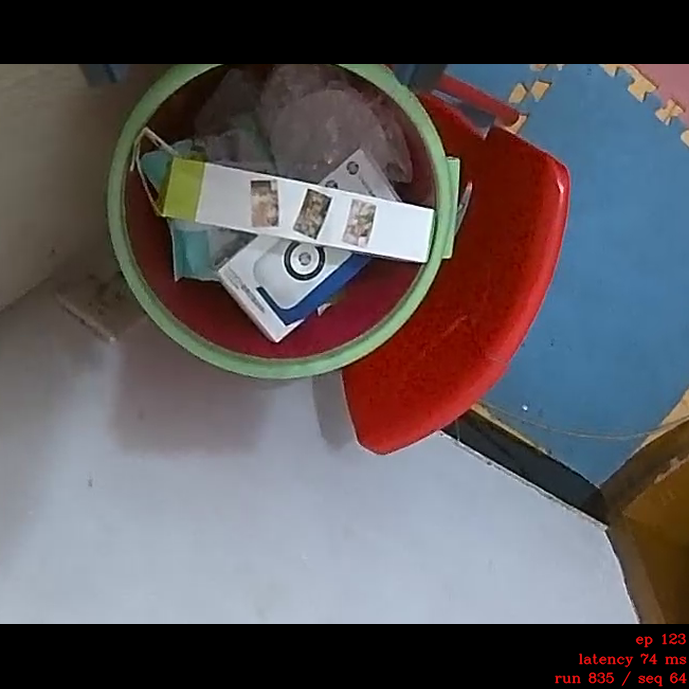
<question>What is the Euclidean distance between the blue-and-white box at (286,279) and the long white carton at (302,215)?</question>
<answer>Just about 2.8 inches.</answer>
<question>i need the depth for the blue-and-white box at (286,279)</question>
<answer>I'd say 18.8 inches.</answer>
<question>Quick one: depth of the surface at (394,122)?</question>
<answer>It's roughly 19.0 inches from the lens.</answer>
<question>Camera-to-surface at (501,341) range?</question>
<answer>That's 18.6 inches.</answer>
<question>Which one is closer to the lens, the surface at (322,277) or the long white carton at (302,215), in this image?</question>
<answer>Should be the long white carton at (302,215).</answer>
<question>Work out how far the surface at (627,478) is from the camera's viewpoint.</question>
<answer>It's 40.5 inches away.</answer>
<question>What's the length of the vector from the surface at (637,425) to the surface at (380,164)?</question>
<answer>Just about 30.7 inches.</answer>
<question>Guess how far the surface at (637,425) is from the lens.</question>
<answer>Estimated at 40.8 inches.</answer>
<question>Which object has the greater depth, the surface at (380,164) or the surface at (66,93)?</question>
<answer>I think the surface at (380,164).</answer>
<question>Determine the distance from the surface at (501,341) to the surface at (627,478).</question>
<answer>Around 28.0 inches.</answer>
